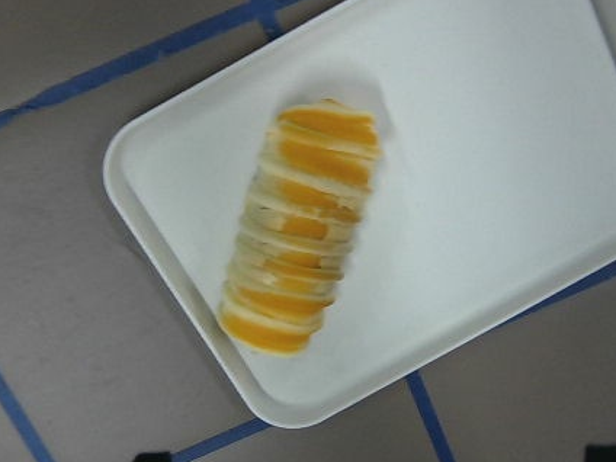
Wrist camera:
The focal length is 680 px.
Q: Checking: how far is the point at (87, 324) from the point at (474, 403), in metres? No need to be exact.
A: about 0.25 metres
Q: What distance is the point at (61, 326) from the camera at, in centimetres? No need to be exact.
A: about 41 centimetres
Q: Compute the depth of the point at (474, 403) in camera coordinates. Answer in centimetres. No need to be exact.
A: about 45 centimetres
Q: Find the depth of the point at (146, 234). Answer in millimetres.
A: about 388 millimetres
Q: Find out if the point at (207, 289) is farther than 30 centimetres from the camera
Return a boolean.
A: true
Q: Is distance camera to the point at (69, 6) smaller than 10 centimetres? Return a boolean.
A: false
